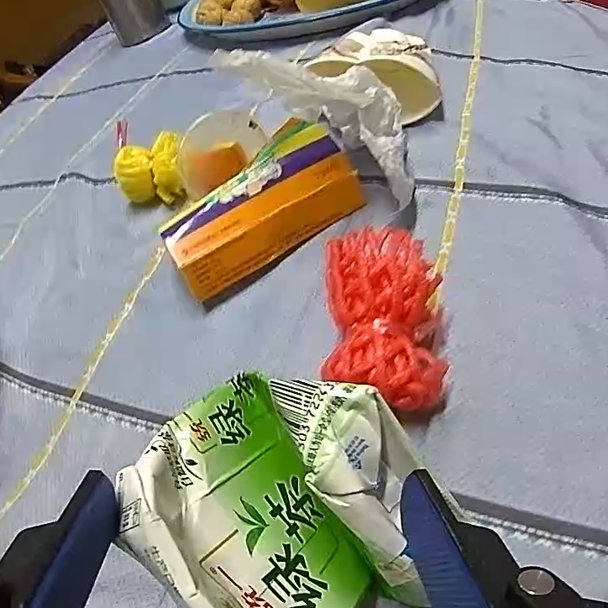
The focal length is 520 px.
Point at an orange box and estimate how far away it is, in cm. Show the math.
Position in the image: (267, 221)
Endpoints: (238, 178), (287, 253)
Apparent size = sqrt((287 - 238)^2 + (253 - 178)^2) = 90 px
Physical size ≈ 4.5 cm
Depth = focal length * physical size / apparent size = 520 * 4.5 / 90 = 26.0 cm
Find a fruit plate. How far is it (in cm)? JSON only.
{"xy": [311, 22], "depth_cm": 40.1}
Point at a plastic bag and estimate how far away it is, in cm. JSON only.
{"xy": [326, 99], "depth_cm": 23.6}
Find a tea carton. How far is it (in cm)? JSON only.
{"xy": [275, 532], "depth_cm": 12.7}
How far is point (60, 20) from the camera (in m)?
1.94
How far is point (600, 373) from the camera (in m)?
0.17
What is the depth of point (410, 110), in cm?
28.7
